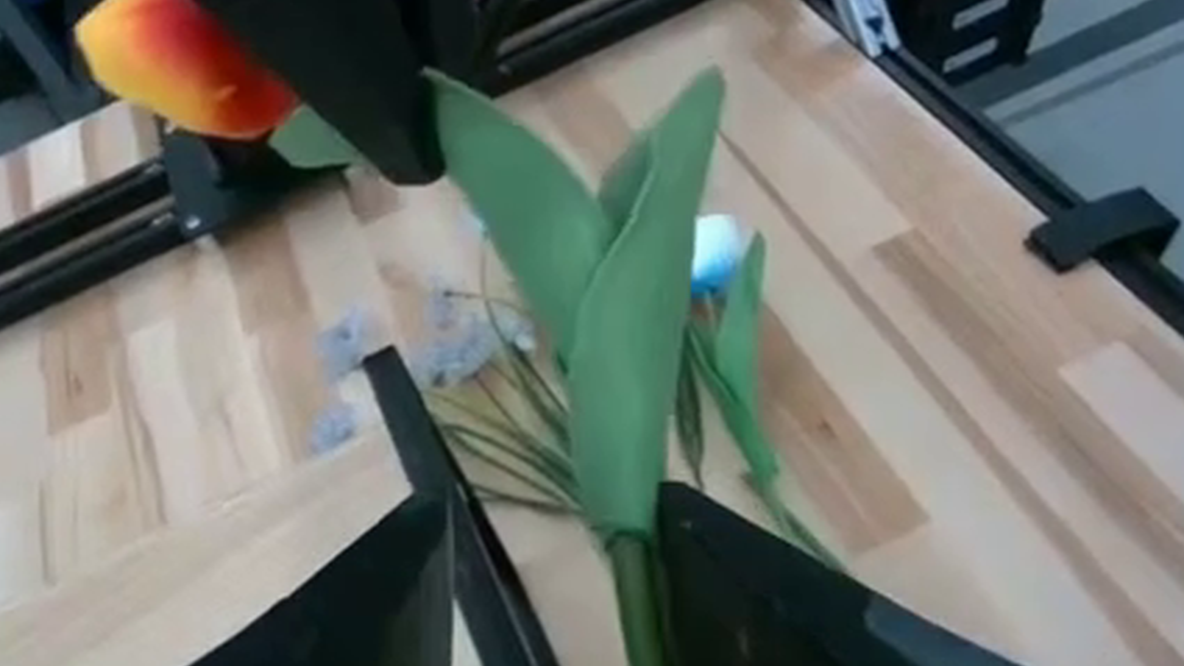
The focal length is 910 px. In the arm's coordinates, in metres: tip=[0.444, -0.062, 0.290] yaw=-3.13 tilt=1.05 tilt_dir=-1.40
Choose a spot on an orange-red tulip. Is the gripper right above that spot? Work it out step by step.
Orange-red tulip: at (179, 62)
Going straight down, the gripper lands: below the picture
Offset right in the picture ~ -0.051 m
Offset up in the picture ~ 0.077 m
Picture right, in the arm's axes = (cos(yaw), sin(yaw)) = (cos(-3.13), sin(-3.13)) = (-1.000, -0.012)
Picture up, in the arm's axes = (-sin(yaw), cos(yaw)) = (0.012, -1.000)
Move = offset right * picture right + offset up * picture up = -0.051 * (-1.000, -0.012) + 0.077 * (0.012, -1.000) = (0.052, -0.076) m
Goal = tip + move = (0.444, -0.062) + (0.052, -0.076) = (0.496, -0.138) m
Distance to move = sqrt(0.052**2 + (-0.076)**2) = 0.092 m
Lined up (within 0.02 m)? 0.092 >= 0.02, so no
